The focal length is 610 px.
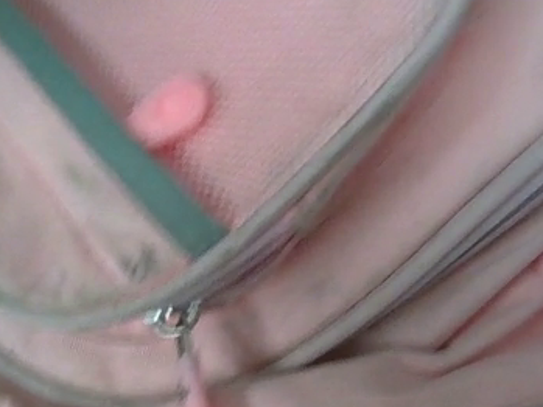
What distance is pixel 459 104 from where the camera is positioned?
140mm

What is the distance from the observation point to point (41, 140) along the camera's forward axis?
152mm

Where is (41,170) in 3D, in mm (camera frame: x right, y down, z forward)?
(-57, -8, 151)

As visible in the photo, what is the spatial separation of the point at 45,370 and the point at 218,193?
0.240ft

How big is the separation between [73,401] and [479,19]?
138 mm

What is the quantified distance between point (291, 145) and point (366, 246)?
0.030 meters

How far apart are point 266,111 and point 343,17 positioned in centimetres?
2.7

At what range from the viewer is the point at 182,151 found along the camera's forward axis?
14.9 cm

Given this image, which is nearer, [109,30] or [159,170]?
[159,170]

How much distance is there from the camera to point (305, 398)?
5.49 inches

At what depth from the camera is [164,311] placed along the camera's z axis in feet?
0.446

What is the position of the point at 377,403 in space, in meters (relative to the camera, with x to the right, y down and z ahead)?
(0.024, 0.045, 0.136)

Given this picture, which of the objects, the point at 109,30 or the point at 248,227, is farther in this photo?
the point at 109,30

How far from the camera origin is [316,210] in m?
0.138

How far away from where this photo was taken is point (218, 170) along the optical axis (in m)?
0.145

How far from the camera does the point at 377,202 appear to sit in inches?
5.71

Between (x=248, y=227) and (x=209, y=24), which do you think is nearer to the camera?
(x=248, y=227)

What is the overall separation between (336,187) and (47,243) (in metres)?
0.070

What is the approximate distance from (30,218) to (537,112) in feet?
0.391

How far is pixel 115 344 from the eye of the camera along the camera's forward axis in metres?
0.161

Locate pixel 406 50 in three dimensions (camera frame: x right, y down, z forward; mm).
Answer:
(29, -33, 139)
